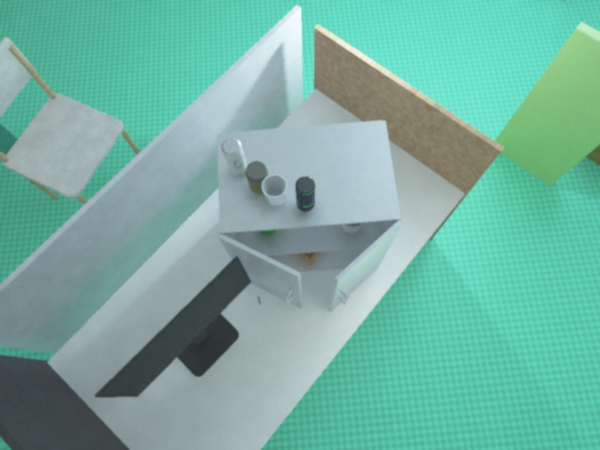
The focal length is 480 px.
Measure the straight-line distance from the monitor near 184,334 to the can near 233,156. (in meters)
0.59 meters
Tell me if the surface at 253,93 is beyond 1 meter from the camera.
yep
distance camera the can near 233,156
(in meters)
1.29 meters
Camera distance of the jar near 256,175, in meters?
1.30 meters
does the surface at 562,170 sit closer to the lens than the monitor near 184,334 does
nope
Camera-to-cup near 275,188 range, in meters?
1.37 meters
